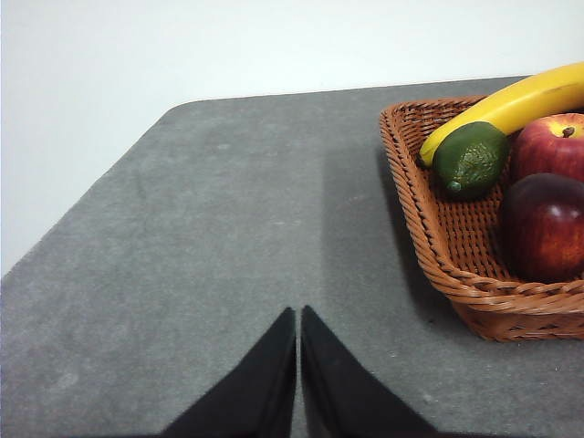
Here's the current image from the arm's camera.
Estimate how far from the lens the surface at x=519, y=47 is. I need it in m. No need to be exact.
Somewhere near 0.66 meters.

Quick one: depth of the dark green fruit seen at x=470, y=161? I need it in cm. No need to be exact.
Looks like 33 centimeters.

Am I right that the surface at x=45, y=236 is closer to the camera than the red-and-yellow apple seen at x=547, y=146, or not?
no

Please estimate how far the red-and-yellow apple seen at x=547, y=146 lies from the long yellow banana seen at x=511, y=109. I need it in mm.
Close to 93 millimeters.

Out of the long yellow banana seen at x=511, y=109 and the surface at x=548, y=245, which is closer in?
I'd say the surface at x=548, y=245.

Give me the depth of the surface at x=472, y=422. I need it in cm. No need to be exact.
It's about 21 centimeters away.

